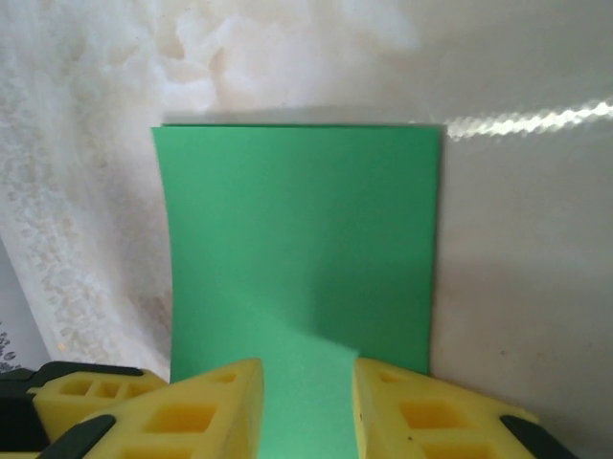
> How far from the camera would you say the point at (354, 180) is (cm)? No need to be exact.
roughly 8 centimetres
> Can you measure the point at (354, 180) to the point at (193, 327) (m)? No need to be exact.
roughly 0.09 metres
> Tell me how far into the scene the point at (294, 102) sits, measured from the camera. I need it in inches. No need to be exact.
roughly 3 inches
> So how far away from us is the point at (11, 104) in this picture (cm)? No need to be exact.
roughly 24 centimetres
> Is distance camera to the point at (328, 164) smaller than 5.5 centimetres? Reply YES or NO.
NO
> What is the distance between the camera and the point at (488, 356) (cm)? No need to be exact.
roughly 7 centimetres
